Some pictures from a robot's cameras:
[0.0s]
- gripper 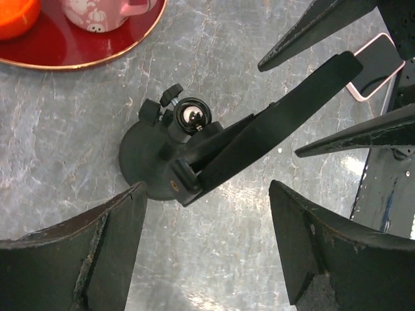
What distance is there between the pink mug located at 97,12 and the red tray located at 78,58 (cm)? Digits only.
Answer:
6.2
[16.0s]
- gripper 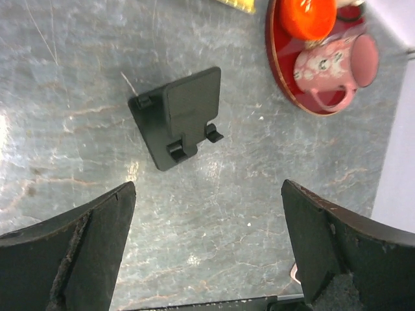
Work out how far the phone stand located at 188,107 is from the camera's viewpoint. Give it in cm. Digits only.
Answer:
26.3
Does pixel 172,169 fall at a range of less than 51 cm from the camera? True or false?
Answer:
True
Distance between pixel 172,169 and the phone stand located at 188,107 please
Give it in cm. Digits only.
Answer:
15.2
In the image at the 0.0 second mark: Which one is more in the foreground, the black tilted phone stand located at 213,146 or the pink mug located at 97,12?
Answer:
black tilted phone stand
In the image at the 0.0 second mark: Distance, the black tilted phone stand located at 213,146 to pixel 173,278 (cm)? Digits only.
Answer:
23.0
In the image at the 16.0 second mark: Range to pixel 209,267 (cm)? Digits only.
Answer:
45.1
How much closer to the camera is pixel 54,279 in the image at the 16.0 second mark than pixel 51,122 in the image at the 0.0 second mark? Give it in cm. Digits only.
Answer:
23.3
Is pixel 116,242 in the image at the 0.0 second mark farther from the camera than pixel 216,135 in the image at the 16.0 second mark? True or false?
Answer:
False
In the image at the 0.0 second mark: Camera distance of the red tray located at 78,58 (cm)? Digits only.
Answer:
32.1
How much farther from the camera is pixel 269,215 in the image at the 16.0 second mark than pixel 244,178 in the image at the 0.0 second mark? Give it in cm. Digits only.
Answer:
15.4
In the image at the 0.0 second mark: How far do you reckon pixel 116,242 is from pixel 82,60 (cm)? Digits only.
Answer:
30.0
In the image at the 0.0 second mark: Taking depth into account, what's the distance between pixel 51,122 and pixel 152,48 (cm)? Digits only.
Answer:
16.6
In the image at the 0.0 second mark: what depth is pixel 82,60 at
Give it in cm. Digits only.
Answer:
32.2
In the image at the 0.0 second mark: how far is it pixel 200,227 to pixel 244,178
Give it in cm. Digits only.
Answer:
9.1
